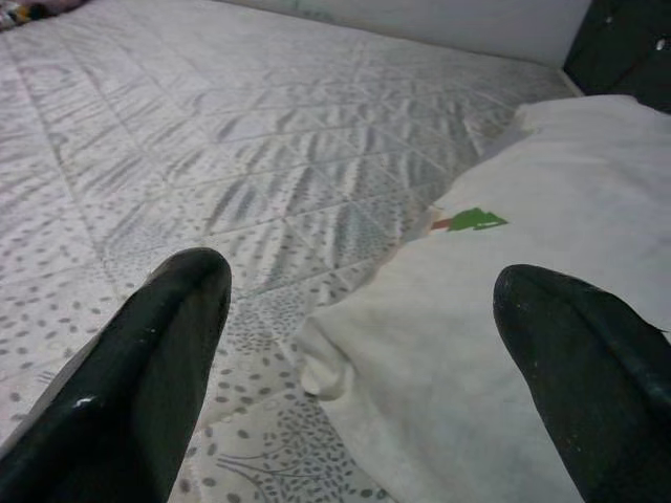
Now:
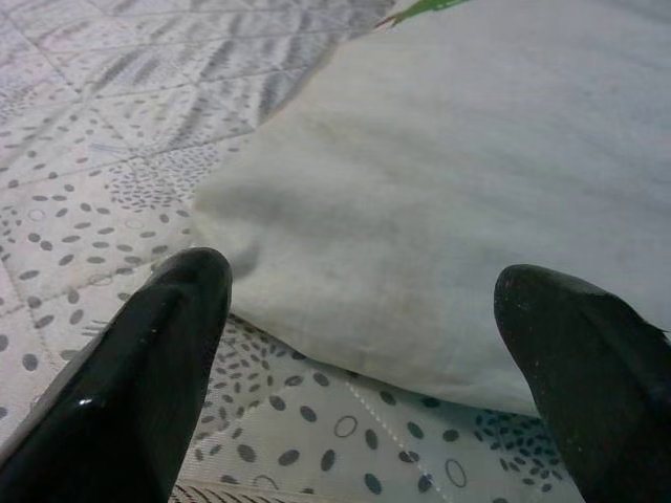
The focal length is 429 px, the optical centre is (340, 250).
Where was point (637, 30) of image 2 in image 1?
[625, 295]
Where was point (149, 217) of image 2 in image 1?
[255, 360]
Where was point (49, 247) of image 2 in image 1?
hidden
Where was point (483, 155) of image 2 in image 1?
[507, 384]
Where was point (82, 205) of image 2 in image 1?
hidden
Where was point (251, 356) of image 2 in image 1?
[330, 493]
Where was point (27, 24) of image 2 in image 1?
[157, 157]
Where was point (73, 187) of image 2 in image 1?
hidden
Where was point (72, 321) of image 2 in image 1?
[209, 453]
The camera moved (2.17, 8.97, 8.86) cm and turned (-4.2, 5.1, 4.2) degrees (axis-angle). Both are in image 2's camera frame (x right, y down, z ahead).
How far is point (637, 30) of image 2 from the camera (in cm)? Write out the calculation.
Same point in image 1: (625, 295)
Lens distortion: small
With the camera's turn undone = (625, 295) rotated by (4.2, -5.1, -4.2) degrees = (573, 243)
Parallax in y = 243 - 30 = 213 px
Pixels from centre = 243 - 250 = -7 px
Depth = (focal length * move down - pixels from centre * move ahead) / parallax = (429 * 8.97 - (-7) * 8.86) / 213 = (3848.13 - (-62.02)) / 213 = 3910.15 / 213 = 18.4 cm
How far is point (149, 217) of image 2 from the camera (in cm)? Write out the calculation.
Same point in image 1: (255, 360)
Lens distortion: small
With the camera's turn undone = (255, 360) rotated by (4.2, -5.1, -4.2) degrees = (224, 336)
Parallax in y = 336 - 217 = 119 px
Pixels from centre = 336 - 250 = 86 px
Depth = (focal length * move down - pixels from centre * move ahead) / parallax = (429 * 8.97 - 86 * 8.86) / 119 = (3848.13 - 761.96) / 119 = 3086.17 / 119 = 25.9 cm
